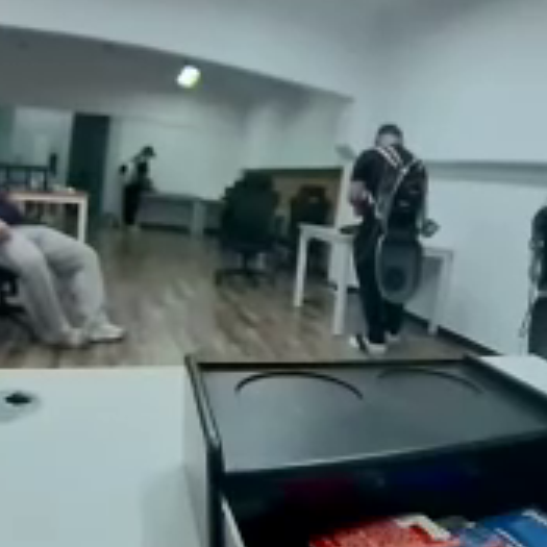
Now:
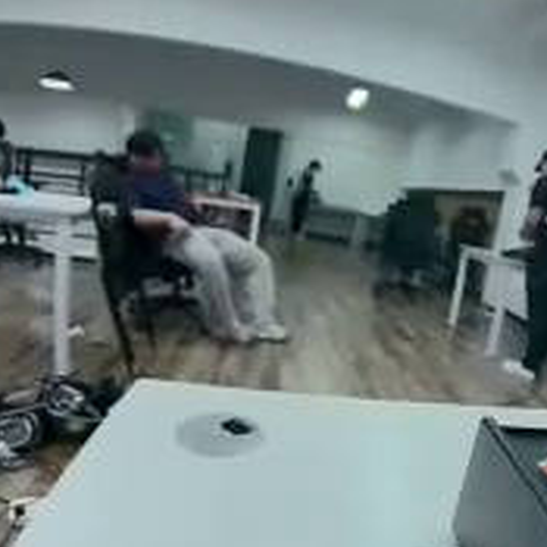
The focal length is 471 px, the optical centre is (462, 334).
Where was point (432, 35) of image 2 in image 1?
[263, 11]
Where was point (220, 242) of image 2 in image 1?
[42, 241]
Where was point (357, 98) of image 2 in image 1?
[189, 77]
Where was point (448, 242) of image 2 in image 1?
[288, 222]
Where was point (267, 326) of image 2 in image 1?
[100, 326]
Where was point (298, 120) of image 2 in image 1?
[126, 103]
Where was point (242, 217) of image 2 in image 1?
[69, 212]
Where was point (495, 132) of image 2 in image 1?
[331, 108]
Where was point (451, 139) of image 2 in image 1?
[287, 116]
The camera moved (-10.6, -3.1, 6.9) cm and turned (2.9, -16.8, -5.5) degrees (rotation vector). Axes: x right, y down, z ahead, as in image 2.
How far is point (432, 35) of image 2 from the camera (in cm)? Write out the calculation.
In image 1: (263, 11)
Lens distortion: too large to triangulate
Depth ~ 389.6 cm
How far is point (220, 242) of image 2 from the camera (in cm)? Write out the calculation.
In image 1: (42, 241)
Lens distortion: too large to triangulate
Depth ~ 254.3 cm
